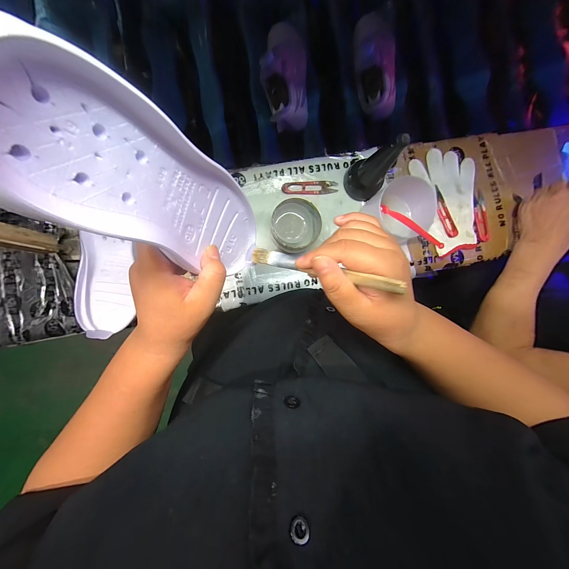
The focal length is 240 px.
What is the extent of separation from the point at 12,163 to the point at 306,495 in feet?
0.74

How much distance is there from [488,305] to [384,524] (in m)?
0.45

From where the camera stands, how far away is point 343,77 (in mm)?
514

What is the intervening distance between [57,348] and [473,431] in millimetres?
1536

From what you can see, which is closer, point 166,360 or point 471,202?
point 166,360

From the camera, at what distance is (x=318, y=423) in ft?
0.59

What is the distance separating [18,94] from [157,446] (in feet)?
0.68

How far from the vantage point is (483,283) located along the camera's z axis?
1.817ft

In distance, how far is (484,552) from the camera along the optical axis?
125 mm

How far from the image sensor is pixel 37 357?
1082 millimetres

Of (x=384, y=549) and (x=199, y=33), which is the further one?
(x=199, y=33)

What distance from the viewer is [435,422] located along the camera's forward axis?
0.604 feet

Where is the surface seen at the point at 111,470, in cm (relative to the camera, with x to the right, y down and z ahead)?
(-11.3, 12.1, 15.9)

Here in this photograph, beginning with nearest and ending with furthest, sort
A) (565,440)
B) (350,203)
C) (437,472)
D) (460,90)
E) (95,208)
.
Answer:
1. (95,208)
2. (437,472)
3. (565,440)
4. (350,203)
5. (460,90)

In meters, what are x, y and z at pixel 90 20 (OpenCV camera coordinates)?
(-0.382, -0.519, 0.480)

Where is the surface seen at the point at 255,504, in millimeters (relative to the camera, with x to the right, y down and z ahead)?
(-17, 127, 141)

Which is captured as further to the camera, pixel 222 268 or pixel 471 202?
pixel 471 202

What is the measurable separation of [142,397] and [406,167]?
555 millimetres

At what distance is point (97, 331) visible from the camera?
0.39 m

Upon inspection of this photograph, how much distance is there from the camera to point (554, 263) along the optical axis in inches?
16.43

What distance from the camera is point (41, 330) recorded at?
0.41m

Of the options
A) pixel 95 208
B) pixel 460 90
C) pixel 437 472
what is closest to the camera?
pixel 95 208

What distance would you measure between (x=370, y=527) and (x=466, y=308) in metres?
0.59
